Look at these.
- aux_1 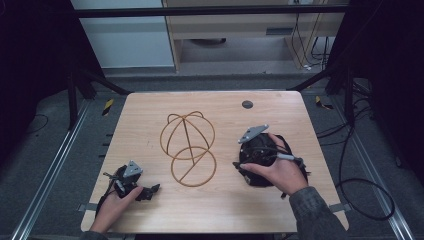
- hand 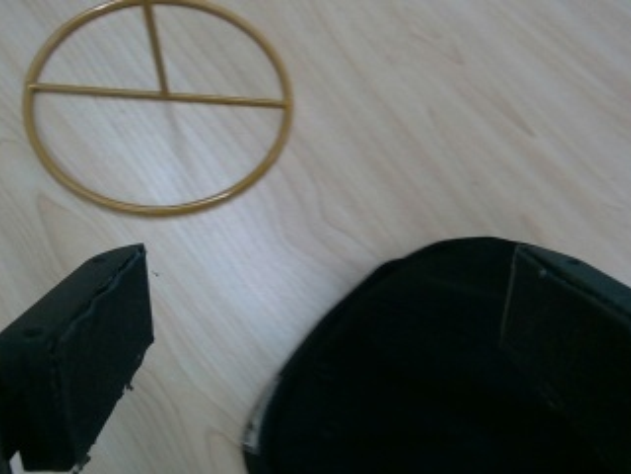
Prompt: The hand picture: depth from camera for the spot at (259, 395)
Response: approximately 213 millimeters

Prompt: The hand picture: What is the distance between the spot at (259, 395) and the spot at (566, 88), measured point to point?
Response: approximately 304 millimeters

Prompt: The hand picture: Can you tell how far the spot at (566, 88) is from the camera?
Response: approximately 323 millimeters

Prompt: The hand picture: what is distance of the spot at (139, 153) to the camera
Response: approximately 243 millimeters

